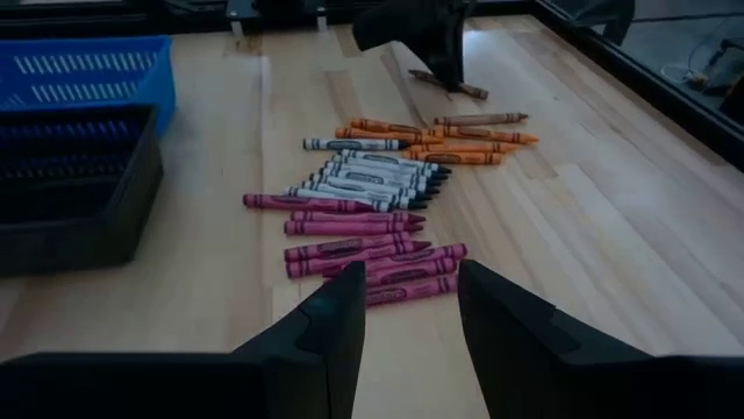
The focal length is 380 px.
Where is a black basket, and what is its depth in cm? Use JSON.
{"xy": [81, 164], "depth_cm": 27.4}
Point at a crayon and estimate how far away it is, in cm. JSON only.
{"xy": [308, 267], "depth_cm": 22.6}
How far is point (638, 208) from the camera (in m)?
0.278
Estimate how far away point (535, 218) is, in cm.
26.8
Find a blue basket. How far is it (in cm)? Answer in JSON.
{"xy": [61, 73], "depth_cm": 33.3}
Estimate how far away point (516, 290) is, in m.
0.085
